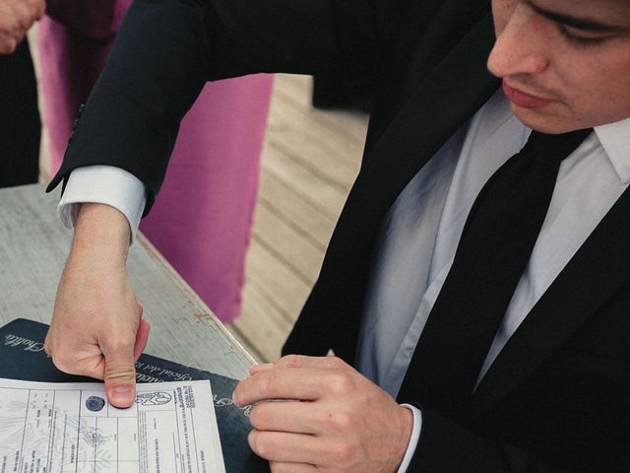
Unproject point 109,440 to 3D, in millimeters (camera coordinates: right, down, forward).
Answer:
(-183, 182, 669)

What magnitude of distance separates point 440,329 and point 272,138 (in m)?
2.87

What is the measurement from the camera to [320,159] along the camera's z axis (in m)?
3.45

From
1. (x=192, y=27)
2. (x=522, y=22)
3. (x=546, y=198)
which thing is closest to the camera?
(x=522, y=22)

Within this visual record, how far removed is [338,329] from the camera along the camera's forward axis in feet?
3.46

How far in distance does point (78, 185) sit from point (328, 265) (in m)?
0.34

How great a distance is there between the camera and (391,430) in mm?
692

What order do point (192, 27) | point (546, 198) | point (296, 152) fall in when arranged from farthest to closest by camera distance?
point (296, 152) > point (192, 27) > point (546, 198)

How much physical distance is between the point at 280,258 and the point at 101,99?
1.74m

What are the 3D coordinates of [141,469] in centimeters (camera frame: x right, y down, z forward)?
(-15, 20, 65)

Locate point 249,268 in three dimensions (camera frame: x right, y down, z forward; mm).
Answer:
(-222, 108, 2541)

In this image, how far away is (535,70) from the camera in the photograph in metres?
0.68

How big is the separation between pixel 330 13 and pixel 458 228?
0.35 meters

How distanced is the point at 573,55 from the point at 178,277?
57cm

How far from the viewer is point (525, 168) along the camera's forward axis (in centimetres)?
84

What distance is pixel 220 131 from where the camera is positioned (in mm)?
1762

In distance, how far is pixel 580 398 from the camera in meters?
0.79

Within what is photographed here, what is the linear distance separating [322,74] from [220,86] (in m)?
0.66

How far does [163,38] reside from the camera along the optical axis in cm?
95

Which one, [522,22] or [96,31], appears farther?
[96,31]

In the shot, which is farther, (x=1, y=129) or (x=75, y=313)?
(x=1, y=129)

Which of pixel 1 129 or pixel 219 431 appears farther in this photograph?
pixel 1 129

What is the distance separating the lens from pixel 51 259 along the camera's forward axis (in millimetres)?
992
